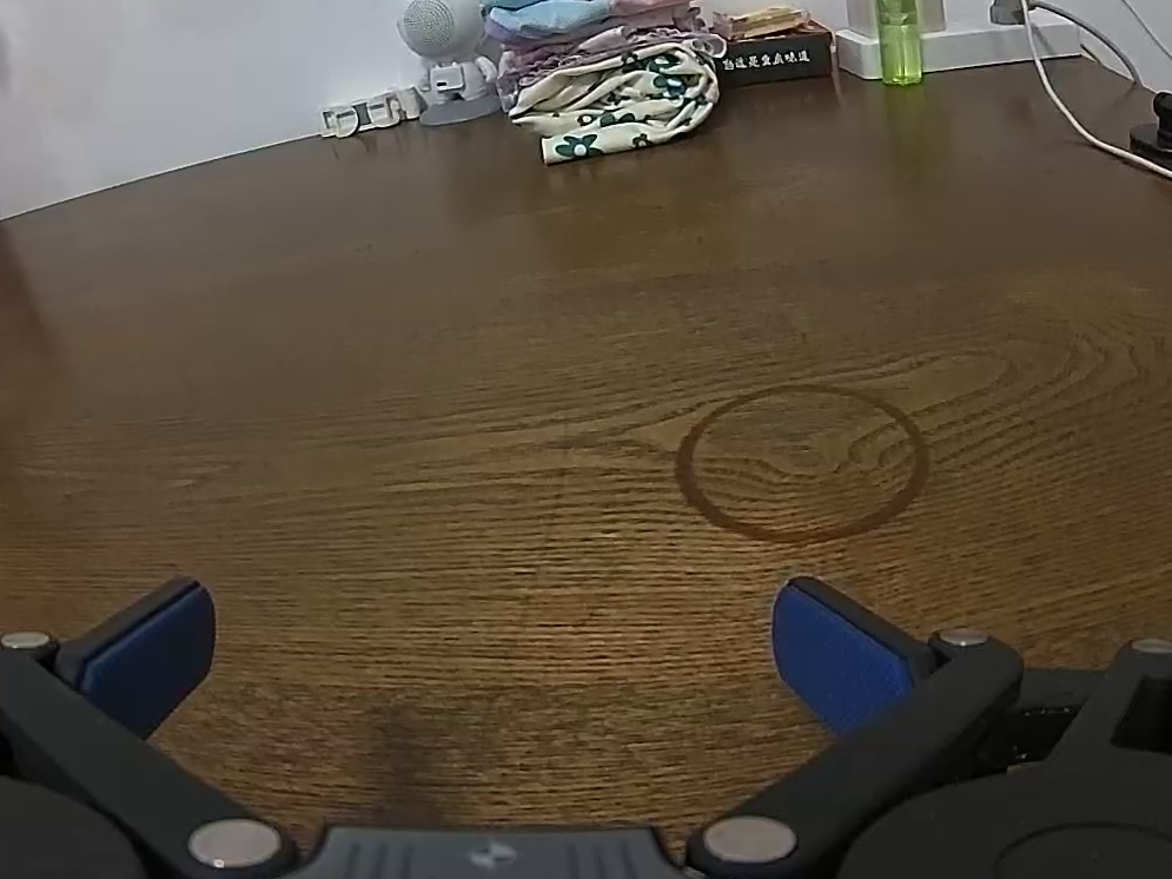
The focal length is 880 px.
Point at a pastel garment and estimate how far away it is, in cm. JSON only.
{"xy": [630, 99], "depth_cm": 57.2}
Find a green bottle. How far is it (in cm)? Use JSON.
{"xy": [899, 30], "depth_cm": 58.2}
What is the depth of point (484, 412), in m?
0.324
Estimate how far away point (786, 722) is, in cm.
18.0
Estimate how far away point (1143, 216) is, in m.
0.341
